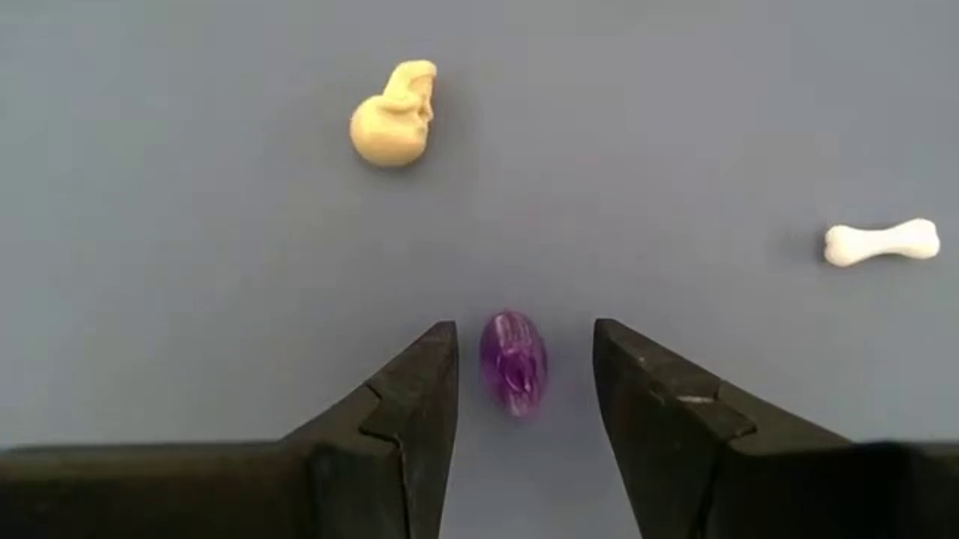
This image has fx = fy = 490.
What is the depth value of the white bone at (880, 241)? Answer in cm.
11.2 centimetres, roughly.
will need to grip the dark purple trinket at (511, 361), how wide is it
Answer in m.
Just about 0.014 metres.
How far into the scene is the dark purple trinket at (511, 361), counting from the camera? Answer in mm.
I'd estimate 106 millimetres.
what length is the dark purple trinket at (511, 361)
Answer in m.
Somewhere around 0.024 metres.
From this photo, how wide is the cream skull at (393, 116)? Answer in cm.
Probably around 1.6 centimetres.
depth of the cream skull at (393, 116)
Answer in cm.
I'd say 10.0 centimetres.
